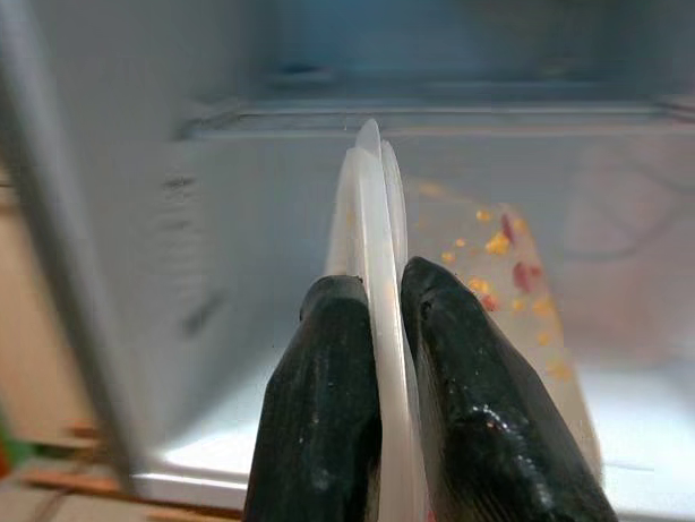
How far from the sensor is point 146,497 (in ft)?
0.901

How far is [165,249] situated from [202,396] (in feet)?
0.354

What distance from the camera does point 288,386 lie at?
0.064 metres

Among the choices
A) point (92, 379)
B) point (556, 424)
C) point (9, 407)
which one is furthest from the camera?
point (9, 407)

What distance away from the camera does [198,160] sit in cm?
30.2

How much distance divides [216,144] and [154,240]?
86 millimetres

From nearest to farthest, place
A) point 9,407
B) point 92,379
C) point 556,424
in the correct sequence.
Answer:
point 556,424
point 92,379
point 9,407

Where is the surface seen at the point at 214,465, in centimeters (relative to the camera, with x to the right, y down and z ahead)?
(-7.9, 12.1, 27.1)

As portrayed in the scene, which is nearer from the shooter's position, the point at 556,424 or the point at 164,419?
the point at 556,424

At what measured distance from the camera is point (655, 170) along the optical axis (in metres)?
0.320

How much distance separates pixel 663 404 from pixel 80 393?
1.192 ft

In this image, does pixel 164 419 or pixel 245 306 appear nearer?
pixel 164 419

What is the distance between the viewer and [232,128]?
299 mm

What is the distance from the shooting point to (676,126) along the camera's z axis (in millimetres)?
301

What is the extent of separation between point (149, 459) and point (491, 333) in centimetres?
27.0

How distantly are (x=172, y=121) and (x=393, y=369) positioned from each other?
25.2 centimetres

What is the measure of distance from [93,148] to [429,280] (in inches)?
7.72

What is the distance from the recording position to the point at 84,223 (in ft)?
0.697

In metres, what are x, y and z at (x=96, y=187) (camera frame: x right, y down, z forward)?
(-0.120, -0.035, 0.217)

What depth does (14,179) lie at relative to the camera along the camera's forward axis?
18.9cm

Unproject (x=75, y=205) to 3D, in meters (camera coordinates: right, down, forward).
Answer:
(-0.124, -0.025, 0.206)

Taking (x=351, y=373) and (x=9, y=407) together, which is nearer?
(x=351, y=373)

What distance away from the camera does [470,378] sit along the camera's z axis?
0.062m
